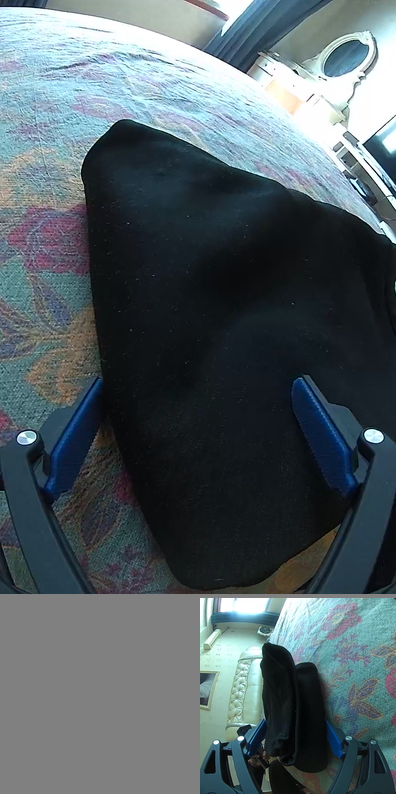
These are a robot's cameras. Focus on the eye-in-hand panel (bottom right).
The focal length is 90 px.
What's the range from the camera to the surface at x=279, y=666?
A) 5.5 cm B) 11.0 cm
B
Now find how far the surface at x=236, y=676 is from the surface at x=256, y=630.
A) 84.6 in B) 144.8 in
A
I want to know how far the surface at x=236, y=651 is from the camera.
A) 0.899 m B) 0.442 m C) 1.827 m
C
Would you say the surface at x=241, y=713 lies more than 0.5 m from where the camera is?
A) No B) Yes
B
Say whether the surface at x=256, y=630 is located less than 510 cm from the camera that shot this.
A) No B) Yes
B
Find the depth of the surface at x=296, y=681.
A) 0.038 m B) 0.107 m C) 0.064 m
B
